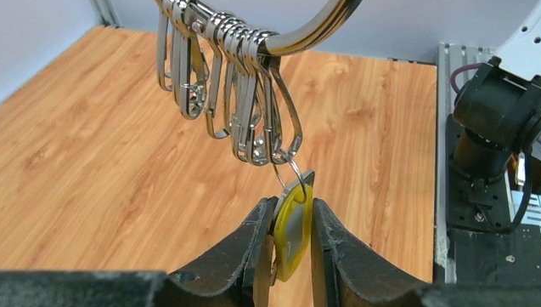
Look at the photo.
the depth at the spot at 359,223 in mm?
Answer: 430 millimeters
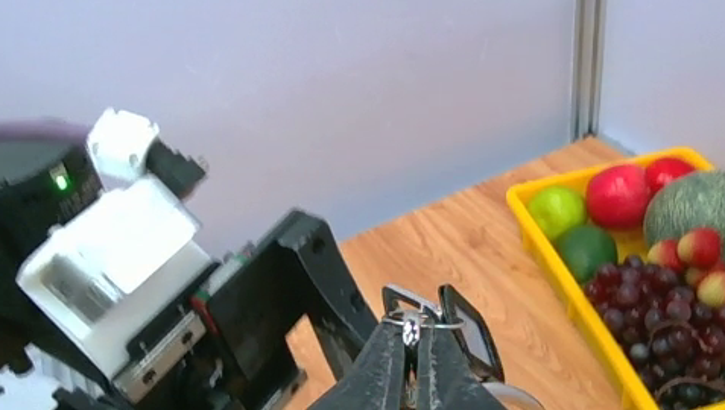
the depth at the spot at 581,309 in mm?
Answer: 608 millimeters
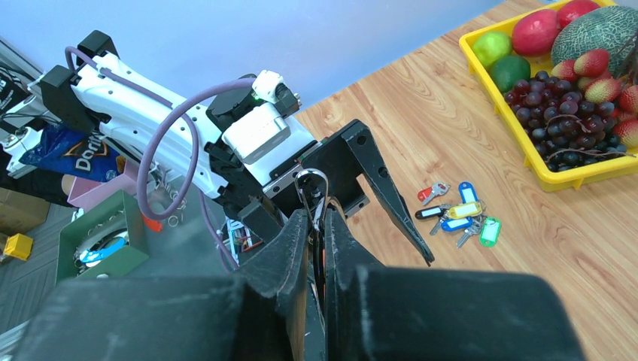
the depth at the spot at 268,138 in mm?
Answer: 225 millimeters
